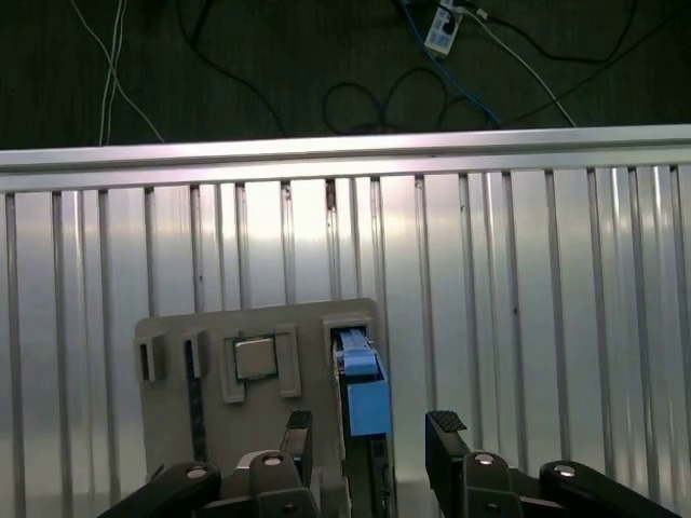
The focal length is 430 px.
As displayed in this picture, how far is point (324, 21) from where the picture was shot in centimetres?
123.2

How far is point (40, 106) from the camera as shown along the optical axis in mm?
1212

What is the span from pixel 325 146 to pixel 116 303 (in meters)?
0.230

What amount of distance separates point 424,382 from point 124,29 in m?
1.344

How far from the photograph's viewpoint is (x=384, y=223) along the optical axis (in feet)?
1.255

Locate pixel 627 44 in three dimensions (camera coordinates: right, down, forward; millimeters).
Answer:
(867, -667, 1289)

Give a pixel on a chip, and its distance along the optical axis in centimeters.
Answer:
[257, 357], 35.8 centimeters

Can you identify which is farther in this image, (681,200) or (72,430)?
(681,200)

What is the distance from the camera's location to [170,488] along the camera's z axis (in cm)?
9.9

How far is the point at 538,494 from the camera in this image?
0.108m

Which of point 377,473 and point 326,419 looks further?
point 326,419

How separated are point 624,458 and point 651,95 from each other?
1326mm

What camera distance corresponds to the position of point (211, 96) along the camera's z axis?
122.2 centimetres

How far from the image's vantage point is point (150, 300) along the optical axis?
0.377 metres

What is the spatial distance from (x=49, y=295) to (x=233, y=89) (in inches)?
39.64

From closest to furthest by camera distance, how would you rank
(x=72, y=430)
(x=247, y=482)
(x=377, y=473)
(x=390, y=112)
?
(x=247, y=482), (x=377, y=473), (x=72, y=430), (x=390, y=112)

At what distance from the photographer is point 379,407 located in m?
0.218

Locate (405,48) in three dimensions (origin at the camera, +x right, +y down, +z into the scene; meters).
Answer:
(0.182, -0.631, 1.244)
